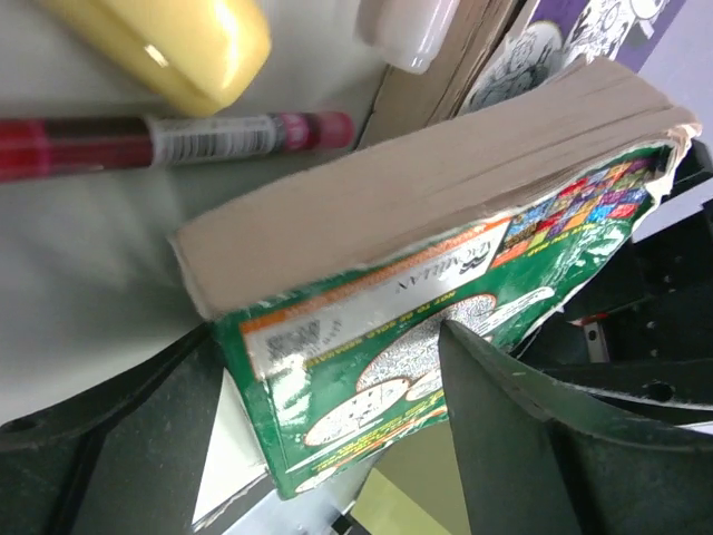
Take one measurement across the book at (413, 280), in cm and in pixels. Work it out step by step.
Real span ≈ 12.6 cm
Endpoints: (228, 364), (679, 161)
Span in the image = √((679 − 228)² + (364 − 161)²) = 495 px
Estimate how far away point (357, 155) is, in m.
0.114
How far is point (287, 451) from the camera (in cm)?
16.8
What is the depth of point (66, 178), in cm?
8.6
